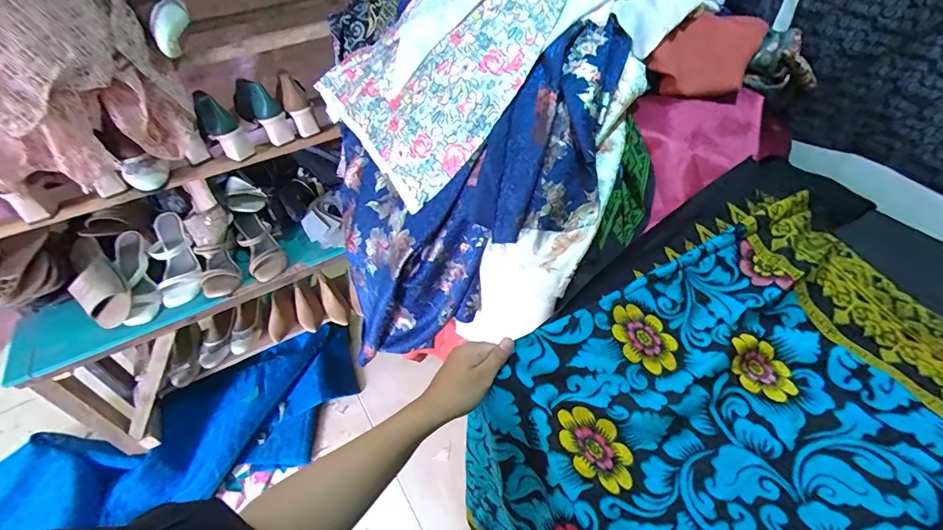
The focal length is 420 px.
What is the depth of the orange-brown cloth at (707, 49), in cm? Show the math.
Edges: (649, 54), (754, 54)
Physical size ≈ 18.0 cm
Apparent size = 754 - 649 = 105 px
Depth = focal length * physical size / apparent size = 420 * 18.0 / 105 = 72.0 cm
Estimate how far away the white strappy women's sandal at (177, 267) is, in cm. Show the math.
Edges: (160, 213), (187, 302)
Physical size ≈ 21.7 cm
Apparent size = sqrt((187 - 160)^2 + (302 - 213)^2) = 93 px
Depth = focal length * physical size / apparent size = 420 * 21.7 / 93 = 98.0 cm
